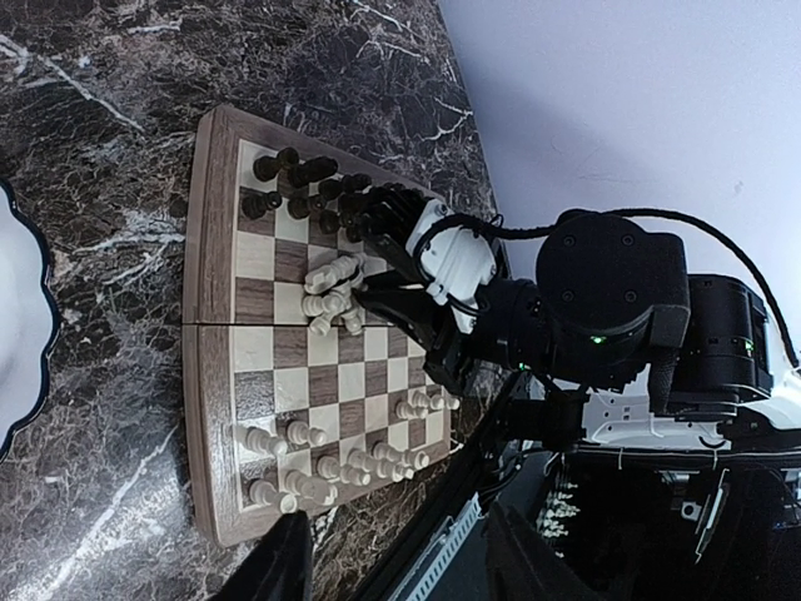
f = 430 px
[request] Which ways, and how much each, should the gripper shift so its fingertips land on the white scalloped bowl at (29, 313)? Say it as you would aloud.
[reply] left: seventeen centimetres, then up: two centimetres, then forward: seven centimetres
[request] What about the light chessboard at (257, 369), within 10 centimetres of the jaw tips?
[reply] no
